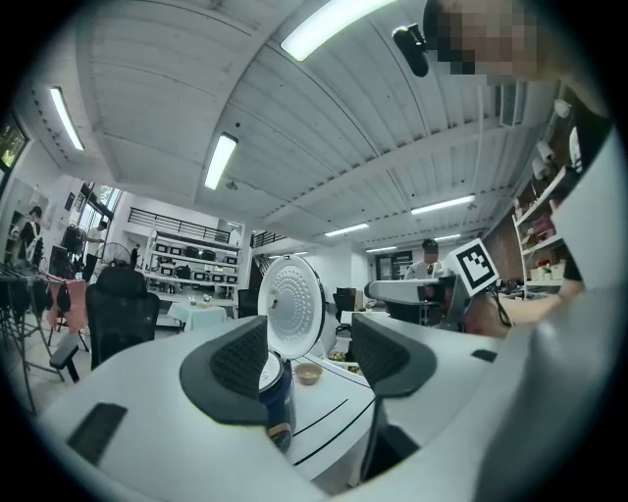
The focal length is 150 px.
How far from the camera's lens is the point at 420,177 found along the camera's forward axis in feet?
6.810

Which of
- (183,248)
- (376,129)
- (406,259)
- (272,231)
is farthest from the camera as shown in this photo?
(406,259)

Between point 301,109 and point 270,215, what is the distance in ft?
9.219

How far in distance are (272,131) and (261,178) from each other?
1.008m

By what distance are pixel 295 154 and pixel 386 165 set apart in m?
1.267

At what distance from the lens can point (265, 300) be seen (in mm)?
445

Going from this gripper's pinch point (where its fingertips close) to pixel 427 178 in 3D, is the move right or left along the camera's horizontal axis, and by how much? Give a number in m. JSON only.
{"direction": "right", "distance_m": 1.987}

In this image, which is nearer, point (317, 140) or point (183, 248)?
point (317, 140)

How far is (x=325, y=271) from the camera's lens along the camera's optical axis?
5292 millimetres

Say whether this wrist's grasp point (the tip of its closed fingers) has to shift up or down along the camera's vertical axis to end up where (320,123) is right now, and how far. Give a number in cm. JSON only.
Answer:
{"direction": "up", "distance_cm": 146.0}

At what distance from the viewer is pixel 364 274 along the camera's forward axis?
16.930 feet

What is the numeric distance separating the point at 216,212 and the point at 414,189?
438.6cm

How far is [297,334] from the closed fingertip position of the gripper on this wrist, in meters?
0.269

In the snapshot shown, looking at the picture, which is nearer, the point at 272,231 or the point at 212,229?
the point at 272,231

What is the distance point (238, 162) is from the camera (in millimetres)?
1984

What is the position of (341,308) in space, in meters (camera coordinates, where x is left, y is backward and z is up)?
(-0.646, -3.032, -1.363)

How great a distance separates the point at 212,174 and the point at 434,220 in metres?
5.090

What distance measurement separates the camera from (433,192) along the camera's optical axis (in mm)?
2379

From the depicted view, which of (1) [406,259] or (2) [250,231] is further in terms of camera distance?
(1) [406,259]

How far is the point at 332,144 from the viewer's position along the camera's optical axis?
1713mm

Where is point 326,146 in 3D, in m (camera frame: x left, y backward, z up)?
(-0.187, -1.744, 1.314)

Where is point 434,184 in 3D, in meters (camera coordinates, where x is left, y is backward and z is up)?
(-2.245, -2.158, 1.122)

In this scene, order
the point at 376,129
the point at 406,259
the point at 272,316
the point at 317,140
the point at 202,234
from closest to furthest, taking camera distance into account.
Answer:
the point at 272,316, the point at 376,129, the point at 317,140, the point at 406,259, the point at 202,234

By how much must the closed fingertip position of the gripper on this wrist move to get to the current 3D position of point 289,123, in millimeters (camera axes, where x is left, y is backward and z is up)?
(263, -1303, 1472)

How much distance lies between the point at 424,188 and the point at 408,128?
145.1 cm

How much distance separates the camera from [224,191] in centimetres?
271.7

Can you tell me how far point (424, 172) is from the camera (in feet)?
6.328
